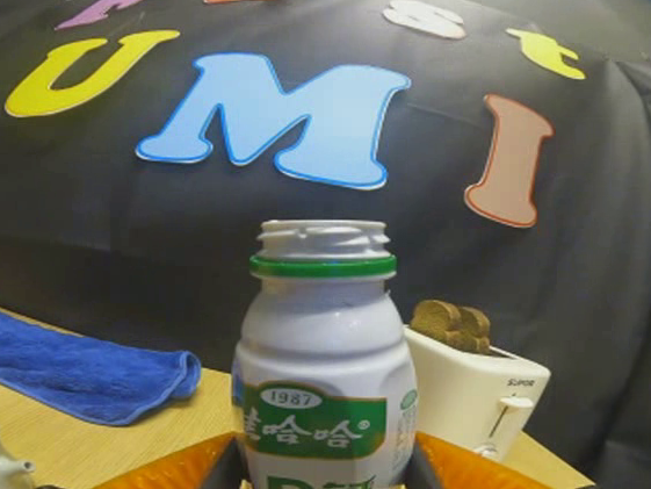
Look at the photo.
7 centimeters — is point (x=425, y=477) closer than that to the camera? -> No.
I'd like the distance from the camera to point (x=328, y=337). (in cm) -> Roughly 9.6 centimeters from the viewpoint.
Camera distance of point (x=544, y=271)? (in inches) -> 21.3 inches, roughly.
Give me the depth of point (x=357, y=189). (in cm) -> Depth: 53.1 centimeters.
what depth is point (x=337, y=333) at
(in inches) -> I'd say 3.8 inches.
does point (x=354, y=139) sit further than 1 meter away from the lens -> No.
